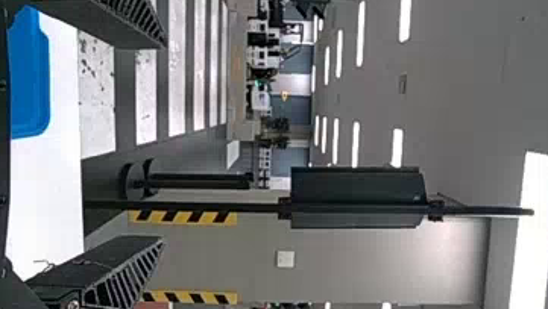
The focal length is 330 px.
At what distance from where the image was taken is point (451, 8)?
305.1 centimetres

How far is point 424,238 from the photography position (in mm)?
2458

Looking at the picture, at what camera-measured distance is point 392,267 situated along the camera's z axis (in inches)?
98.14

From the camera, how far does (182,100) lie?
373.8 centimetres

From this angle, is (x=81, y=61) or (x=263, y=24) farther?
(x=263, y=24)

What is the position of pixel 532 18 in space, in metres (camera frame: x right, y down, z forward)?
(1.668, -0.880, 2.014)

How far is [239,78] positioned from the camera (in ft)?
23.601

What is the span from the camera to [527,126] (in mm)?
2054

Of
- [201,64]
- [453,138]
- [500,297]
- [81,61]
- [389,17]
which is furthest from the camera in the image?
[389,17]

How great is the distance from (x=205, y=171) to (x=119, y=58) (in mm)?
2903

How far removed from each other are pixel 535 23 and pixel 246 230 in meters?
2.391

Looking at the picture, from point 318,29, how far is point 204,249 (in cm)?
964.1

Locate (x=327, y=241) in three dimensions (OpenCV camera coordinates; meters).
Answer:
(0.399, 0.654, 2.473)

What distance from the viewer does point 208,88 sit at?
4.994 metres

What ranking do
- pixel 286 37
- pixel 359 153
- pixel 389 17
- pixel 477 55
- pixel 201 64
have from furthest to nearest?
pixel 286 37, pixel 359 153, pixel 389 17, pixel 201 64, pixel 477 55

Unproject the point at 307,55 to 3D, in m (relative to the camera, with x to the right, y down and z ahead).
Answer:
(1.105, -3.292, 10.704)

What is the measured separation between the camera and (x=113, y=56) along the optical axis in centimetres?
214.6

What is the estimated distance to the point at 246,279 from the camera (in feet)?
8.265

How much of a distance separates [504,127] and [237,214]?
2033 millimetres

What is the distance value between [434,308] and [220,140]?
4.384 metres

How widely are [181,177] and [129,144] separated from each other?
0.455 meters

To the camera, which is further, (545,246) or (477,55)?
(477,55)

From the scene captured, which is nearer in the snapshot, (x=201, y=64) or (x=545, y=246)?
(x=545, y=246)
